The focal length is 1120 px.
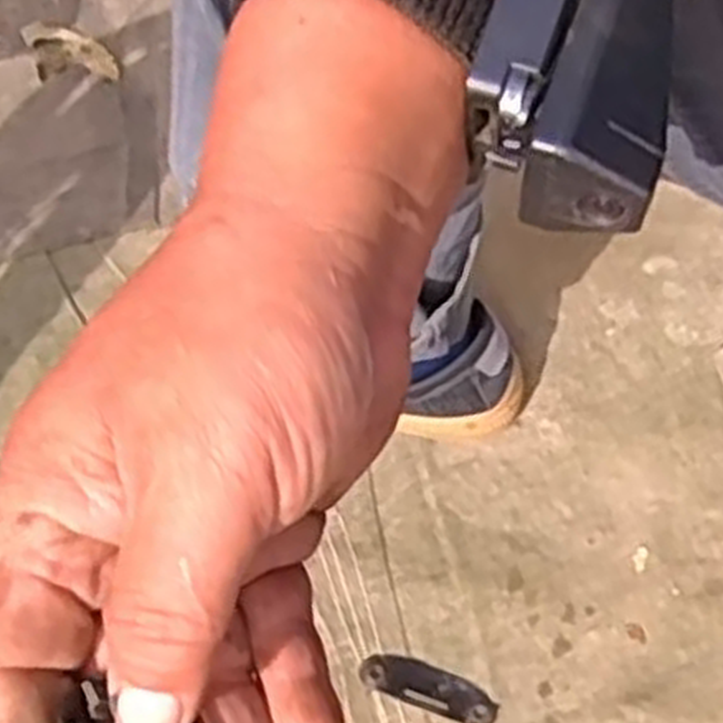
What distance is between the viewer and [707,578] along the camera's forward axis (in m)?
0.72

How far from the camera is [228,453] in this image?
0.21 metres

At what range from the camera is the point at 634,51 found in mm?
256

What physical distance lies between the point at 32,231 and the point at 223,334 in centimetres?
65.4

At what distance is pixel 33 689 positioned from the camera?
0.744 feet

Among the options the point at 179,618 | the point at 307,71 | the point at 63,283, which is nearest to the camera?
the point at 179,618

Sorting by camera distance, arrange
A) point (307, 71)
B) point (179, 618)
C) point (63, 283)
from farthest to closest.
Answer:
point (63, 283), point (307, 71), point (179, 618)

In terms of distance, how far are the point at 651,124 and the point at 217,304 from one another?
0.352 ft

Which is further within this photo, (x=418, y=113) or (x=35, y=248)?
(x=35, y=248)

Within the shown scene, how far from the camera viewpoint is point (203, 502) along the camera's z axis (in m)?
0.21

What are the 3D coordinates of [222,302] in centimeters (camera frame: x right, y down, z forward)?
(-2.8, -1.2, 22.4)

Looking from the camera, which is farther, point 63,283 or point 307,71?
point 63,283

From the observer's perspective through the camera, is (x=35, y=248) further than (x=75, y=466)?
Yes

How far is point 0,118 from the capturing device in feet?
2.90

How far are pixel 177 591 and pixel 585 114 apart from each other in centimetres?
13.7

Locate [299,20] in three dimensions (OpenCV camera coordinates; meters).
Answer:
(-0.014, -0.076, 0.252)

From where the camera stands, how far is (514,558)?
72.9 centimetres

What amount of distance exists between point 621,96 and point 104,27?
0.78 meters

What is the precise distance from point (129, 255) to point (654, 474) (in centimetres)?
41.0

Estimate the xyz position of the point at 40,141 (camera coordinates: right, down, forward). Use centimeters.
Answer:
(-24.5, -16.7, 85.9)

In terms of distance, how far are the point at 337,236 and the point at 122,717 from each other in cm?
10.9

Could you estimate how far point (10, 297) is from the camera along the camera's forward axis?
0.81 m

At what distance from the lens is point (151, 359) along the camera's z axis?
221 mm
